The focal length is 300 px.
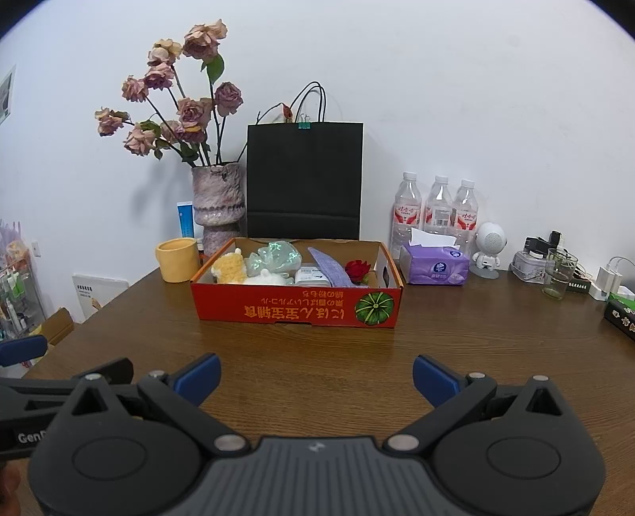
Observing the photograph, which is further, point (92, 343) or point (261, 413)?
point (92, 343)

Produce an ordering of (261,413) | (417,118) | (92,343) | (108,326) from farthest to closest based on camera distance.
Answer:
(417,118) > (108,326) > (92,343) > (261,413)

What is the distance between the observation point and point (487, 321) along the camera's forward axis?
46.6 centimetres

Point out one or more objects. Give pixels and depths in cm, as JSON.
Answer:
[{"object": "box", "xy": [296, 310], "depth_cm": 44.4}]

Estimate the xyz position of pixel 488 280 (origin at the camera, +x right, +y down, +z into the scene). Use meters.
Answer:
(0.410, -0.015, 0.624)

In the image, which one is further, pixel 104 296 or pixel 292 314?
pixel 104 296

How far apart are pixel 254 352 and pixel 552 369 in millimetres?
455

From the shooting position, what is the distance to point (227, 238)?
2.312 feet

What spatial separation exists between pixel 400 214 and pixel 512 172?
33.6 cm

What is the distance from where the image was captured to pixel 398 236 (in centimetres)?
67.5

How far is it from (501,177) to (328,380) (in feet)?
2.134

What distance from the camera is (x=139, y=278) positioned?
944 millimetres

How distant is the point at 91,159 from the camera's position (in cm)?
77.3

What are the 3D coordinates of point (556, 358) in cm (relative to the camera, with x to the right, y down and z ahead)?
(39.3, 11.8, 35.6)

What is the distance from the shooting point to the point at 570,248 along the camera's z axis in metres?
0.628

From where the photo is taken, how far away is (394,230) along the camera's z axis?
0.674 meters

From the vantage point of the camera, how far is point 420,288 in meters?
0.581

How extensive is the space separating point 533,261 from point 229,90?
0.810 meters
